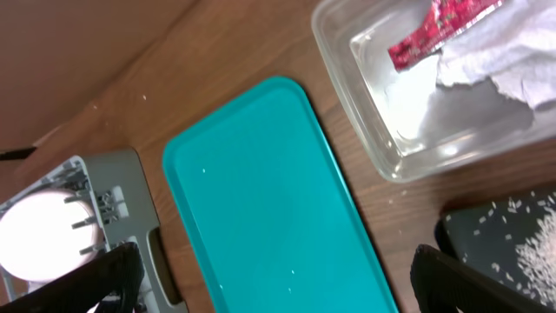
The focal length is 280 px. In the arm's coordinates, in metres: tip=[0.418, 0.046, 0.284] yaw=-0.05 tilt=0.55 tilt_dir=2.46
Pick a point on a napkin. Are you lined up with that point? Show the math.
Napkin: pixel (502, 51)
Where the gripper would land: (380, 160)
Gap right in the picture ≈ 0.103 m
Gap up in the picture ≈ 0.108 m
Picture right, in the arm's axes = (cos(yaw), sin(yaw)) = (cos(-0.05), sin(-0.05)) = (0.999, -0.050)
Picture up, in the arm's axes = (-sin(yaw), cos(yaw)) = (0.050, 0.999)
Move = gap right × picture right + gap up × picture up = 0.103 × (0.999, -0.050) + 0.108 × (0.050, 0.999) = (0.108, 0.103) m
Target = tip + move = (0.418, 0.046) + (0.108, 0.103) = (0.526, 0.149) m
Length of the move = √(0.108² + 0.103²) = 0.149 m
Lined up (within 0.02 m)? 0.149 ≥ 0.02, so no
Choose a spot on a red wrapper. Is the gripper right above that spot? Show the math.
Red wrapper: pixel (453, 16)
Where the gripper would land: (380, 160)
Gap right in the picture ≈ 0.066 m
Gap up in the picture ≈ 0.149 m
Picture right, in the arm's axes = (cos(yaw), sin(yaw)) = (cos(-0.05), sin(-0.05)) = (0.999, -0.050)
Picture up, in the arm's axes = (-sin(yaw), cos(yaw)) = (0.050, 0.999)
Move = gap right × picture right + gap up × picture up = 0.066 × (0.999, -0.050) + 0.149 × (0.050, 0.999) = (0.073, 0.146) m
Target = tip + move = (0.418, 0.046) + (0.073, 0.146) = (0.491, 0.192) m
Length of the move = √(0.073² + 0.146²) = 0.163 m
Lined up (within 0.02 m)? 0.163 ≥ 0.02, so no
